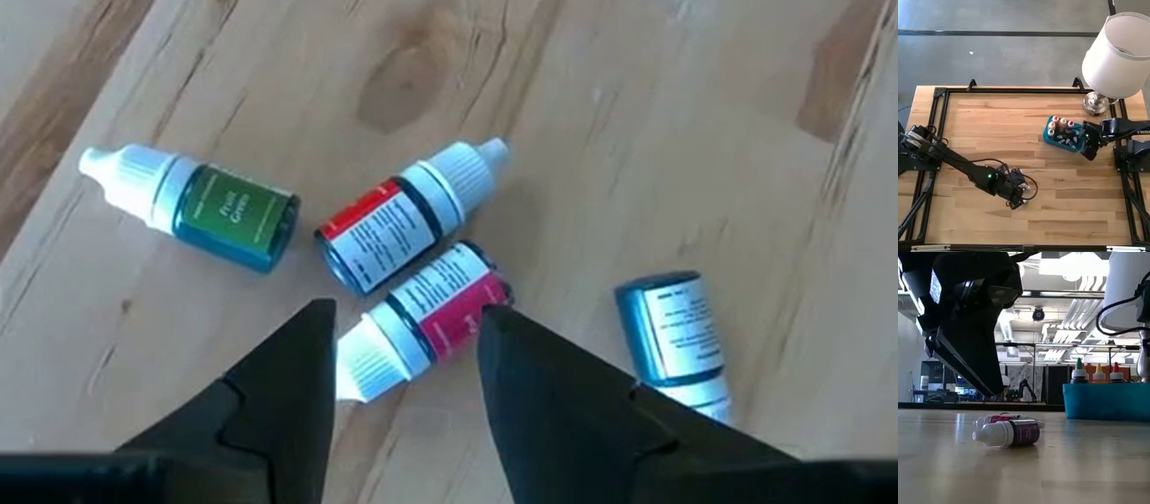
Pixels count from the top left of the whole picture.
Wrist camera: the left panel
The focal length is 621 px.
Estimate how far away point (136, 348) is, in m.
0.143
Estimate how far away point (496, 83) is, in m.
0.160
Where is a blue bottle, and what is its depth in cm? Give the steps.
Position in the image: (673, 337)
Endpoints: (633, 363), (718, 340)
Span in the image = sqrt((718 - 633)**2 + (363 - 340)**2) = 88 px
Physical span ~ 1.9 cm
Depth = focal length * physical span / span in the image = 621 * 1.9 / 88 = 13.4 cm
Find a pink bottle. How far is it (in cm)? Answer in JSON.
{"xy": [415, 315], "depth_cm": 13.1}
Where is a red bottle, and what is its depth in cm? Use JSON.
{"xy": [406, 221], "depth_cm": 13.6}
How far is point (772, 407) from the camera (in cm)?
15.3
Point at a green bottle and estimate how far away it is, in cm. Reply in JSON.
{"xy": [197, 206], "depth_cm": 13.4}
